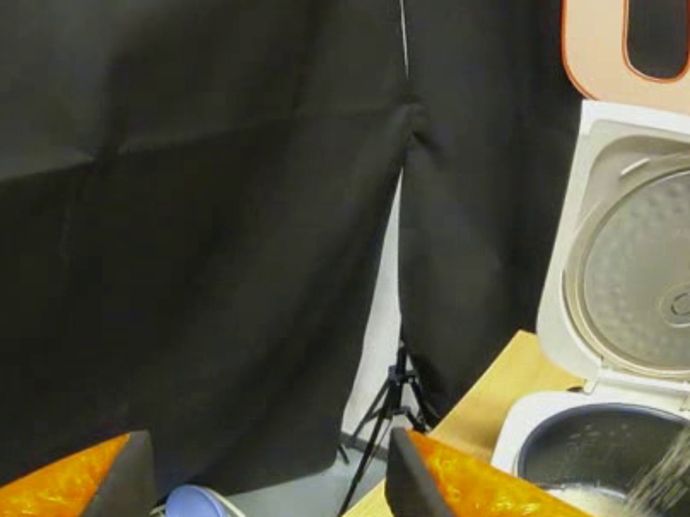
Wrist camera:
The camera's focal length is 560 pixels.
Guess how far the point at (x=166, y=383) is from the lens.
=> 72.0cm
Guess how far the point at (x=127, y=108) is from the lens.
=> 49.7cm
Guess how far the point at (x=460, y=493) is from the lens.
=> 11.6cm
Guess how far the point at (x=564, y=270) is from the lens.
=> 39.8cm
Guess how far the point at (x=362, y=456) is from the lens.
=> 152.0cm
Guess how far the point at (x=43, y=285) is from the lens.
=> 48.6cm
